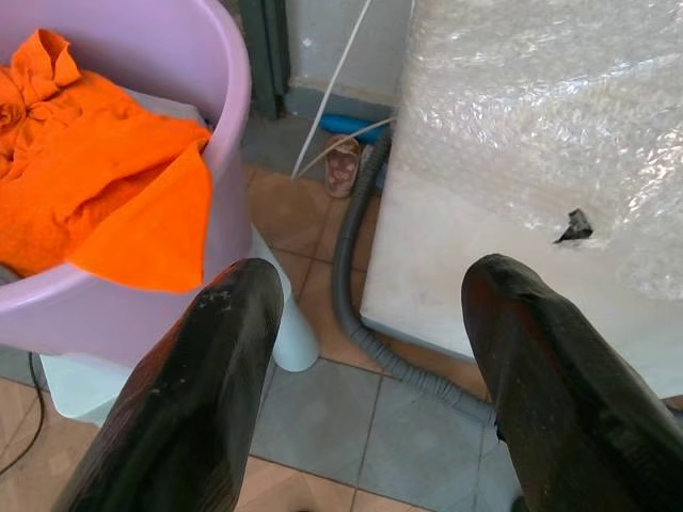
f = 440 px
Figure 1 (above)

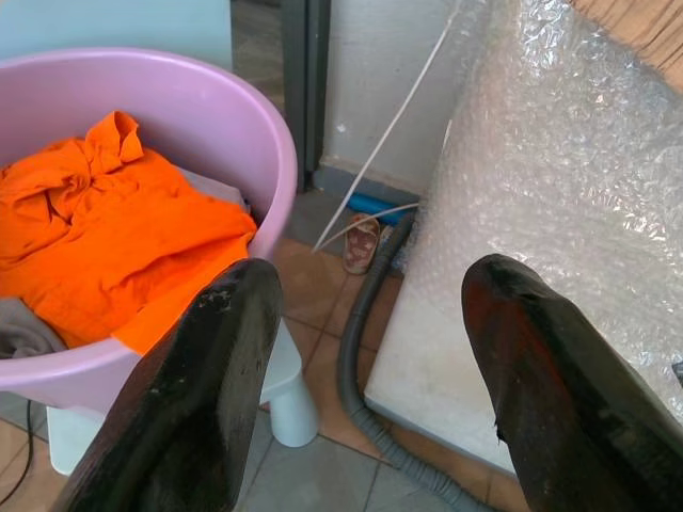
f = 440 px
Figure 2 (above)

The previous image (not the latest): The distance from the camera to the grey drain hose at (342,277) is eighty-seven centimetres.
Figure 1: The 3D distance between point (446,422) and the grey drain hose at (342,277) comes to thirty-three centimetres.
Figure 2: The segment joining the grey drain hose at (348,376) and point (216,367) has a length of eighty-one centimetres.
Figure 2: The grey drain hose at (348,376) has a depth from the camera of eighty-four centimetres.
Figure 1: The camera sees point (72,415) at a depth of forty-seven centimetres.
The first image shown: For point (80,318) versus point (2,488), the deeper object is point (2,488).
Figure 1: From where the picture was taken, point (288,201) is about ninety-six centimetres away.
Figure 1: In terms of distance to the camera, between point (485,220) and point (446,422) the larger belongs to point (446,422).
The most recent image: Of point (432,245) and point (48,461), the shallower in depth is point (432,245).
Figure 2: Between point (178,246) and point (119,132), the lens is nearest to point (178,246).
